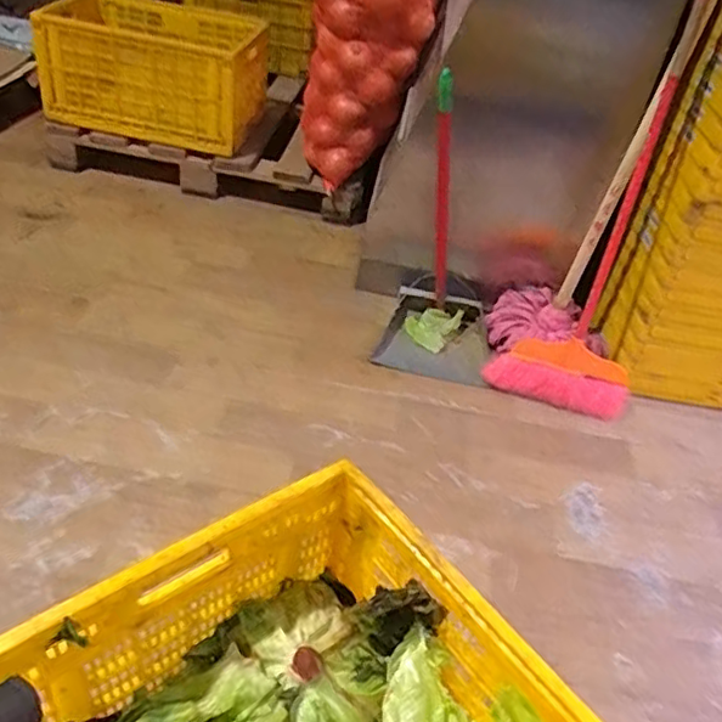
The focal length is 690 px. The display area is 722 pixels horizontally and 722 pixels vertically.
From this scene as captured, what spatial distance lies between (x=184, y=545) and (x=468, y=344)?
1.184m

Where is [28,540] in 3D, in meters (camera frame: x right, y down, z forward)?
(-0.597, 0.322, 1.234)

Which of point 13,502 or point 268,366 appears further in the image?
point 268,366

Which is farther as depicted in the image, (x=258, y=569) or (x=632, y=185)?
(x=632, y=185)

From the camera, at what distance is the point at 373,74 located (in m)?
1.866

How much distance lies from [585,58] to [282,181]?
3.871 ft

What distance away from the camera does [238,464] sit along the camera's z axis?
4.704 ft

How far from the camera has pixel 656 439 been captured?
1471 mm

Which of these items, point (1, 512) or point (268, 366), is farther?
point (268, 366)

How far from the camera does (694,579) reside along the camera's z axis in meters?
1.228

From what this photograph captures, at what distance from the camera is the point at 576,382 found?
1.490 m

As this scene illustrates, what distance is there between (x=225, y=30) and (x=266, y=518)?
7.226 ft

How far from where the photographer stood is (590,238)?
60.43 inches

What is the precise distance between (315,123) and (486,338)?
866 millimetres

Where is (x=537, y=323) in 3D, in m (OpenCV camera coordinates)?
(0.427, -0.089, 1.659)

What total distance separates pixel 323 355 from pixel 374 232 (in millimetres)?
399

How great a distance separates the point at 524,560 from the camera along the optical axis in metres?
1.234

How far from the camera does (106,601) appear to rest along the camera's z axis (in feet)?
1.910

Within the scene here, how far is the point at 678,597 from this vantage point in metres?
1.192

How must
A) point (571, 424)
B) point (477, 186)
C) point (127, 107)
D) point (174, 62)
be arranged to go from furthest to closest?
point (127, 107), point (174, 62), point (477, 186), point (571, 424)

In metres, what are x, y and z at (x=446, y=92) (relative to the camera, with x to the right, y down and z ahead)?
(0.169, -0.529, 1.357)

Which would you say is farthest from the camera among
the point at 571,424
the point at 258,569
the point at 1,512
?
the point at 571,424

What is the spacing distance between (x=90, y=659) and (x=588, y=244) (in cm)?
130.5
